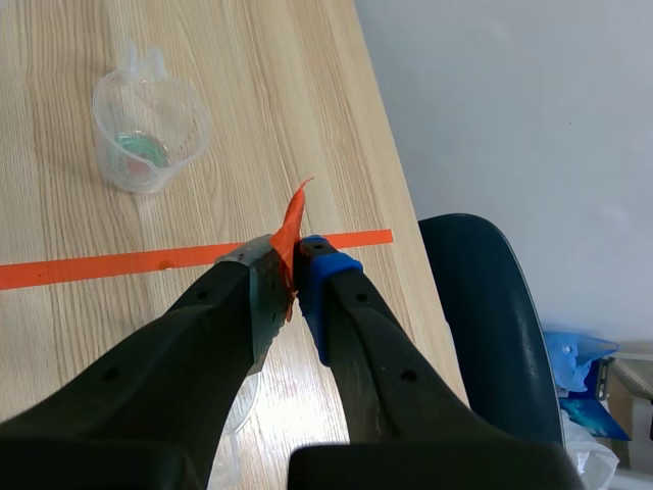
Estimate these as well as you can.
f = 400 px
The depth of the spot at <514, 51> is 84.8 cm.
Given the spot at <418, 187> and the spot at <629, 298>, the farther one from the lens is the spot at <629, 298>.
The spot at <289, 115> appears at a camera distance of 53.0 cm.
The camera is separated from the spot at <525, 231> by 132.1 cm.
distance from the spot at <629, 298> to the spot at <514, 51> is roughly 116.7 cm
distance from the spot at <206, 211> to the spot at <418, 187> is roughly 96.2 cm
